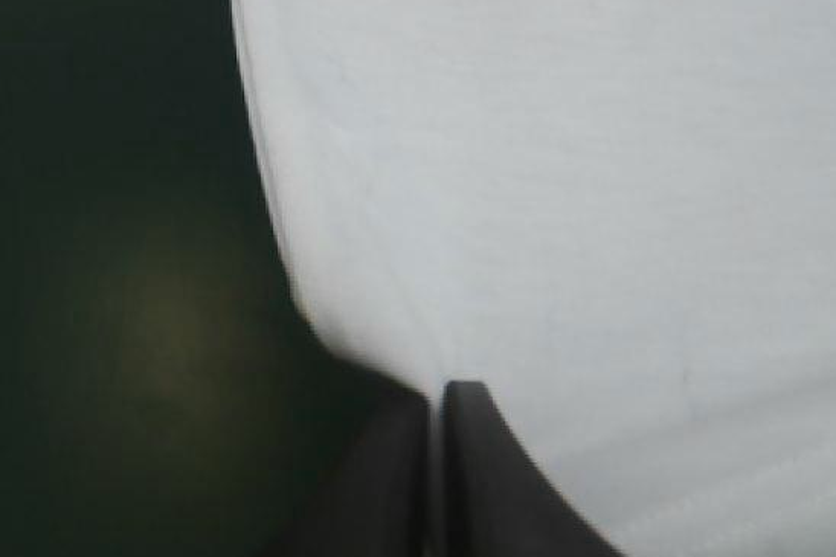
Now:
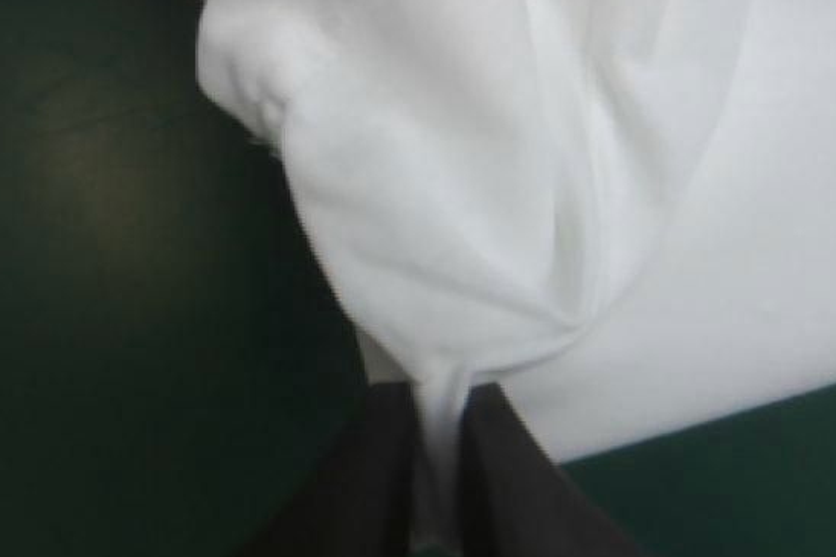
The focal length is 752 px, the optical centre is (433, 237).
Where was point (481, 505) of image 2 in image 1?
on the gripper
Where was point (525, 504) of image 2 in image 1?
on the gripper
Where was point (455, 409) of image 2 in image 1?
moved
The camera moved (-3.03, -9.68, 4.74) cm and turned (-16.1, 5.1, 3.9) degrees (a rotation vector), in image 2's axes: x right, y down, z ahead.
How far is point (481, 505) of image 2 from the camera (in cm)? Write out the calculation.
Same point in image 1: it moves with the camera, so can't triangulate
Estimated depth ≈ 8.9 cm
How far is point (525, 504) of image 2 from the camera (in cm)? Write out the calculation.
Same point in image 1: it moves with the camera, so can't triangulate
Estimated depth ≈ 8.1 cm
